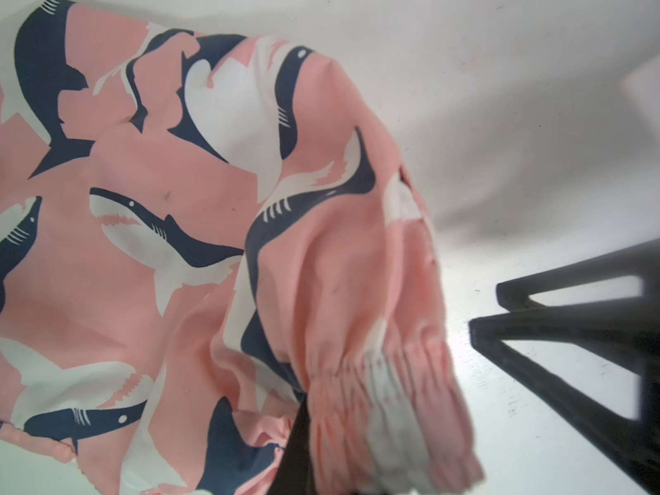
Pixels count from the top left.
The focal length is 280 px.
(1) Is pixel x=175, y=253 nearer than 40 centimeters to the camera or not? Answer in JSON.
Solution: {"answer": true}
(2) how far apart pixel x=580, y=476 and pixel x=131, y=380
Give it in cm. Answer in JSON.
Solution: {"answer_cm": 37.5}
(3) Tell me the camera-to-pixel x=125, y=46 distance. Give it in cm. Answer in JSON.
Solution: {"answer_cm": 21.4}
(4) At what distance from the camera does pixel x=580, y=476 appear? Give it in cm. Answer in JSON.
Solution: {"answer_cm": 23.0}
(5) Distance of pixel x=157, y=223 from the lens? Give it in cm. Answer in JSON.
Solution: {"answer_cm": 22.2}
